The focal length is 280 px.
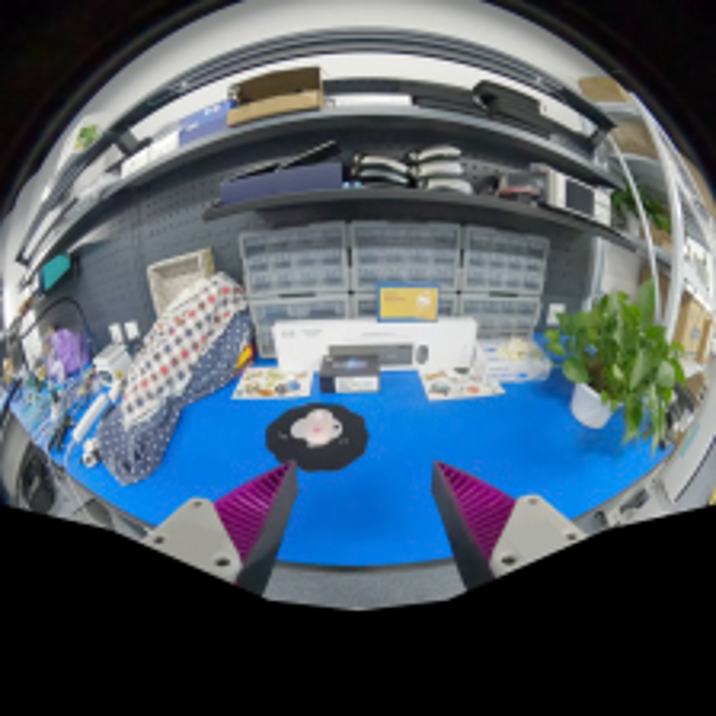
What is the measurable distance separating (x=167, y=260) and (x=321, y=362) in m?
0.66

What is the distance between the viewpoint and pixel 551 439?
0.48 metres

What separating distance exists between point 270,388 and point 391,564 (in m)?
0.53

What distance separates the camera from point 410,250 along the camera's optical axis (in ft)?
2.17

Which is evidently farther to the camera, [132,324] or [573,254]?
[132,324]

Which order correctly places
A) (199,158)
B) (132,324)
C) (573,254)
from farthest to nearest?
(132,324), (573,254), (199,158)

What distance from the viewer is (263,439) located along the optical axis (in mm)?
544

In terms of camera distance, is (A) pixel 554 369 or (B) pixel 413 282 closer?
(B) pixel 413 282

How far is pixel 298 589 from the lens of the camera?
81.6cm

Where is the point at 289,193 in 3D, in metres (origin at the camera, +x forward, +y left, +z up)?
(0.477, 0.138, 0.326)

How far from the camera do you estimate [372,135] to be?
63.4 cm

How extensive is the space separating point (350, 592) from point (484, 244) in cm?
130.2

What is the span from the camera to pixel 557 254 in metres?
0.77

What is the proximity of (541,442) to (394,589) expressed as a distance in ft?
2.81

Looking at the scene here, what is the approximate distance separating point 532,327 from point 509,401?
302mm

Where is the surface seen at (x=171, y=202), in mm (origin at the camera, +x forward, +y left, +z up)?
(720, 683, 561)

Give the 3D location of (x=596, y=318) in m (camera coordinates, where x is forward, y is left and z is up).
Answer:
(0.444, -0.529, 0.087)

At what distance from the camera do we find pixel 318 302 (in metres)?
0.73

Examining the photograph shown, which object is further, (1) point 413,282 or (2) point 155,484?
(1) point 413,282

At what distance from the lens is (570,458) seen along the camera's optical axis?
1.383 feet

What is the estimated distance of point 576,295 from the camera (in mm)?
837

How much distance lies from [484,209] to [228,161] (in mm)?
839

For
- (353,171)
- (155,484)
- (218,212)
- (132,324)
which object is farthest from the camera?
(132,324)
